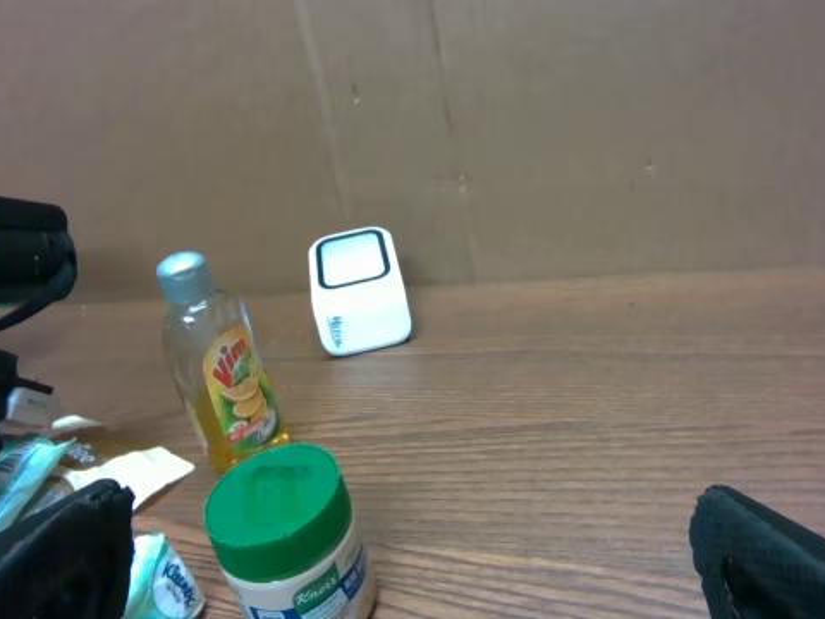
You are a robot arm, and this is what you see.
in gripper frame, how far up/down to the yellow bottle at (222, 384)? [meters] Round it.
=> 0.13 meters down
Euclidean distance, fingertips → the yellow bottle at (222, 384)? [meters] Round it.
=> 0.31 meters
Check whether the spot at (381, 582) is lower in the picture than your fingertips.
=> yes
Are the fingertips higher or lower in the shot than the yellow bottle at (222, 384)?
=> lower
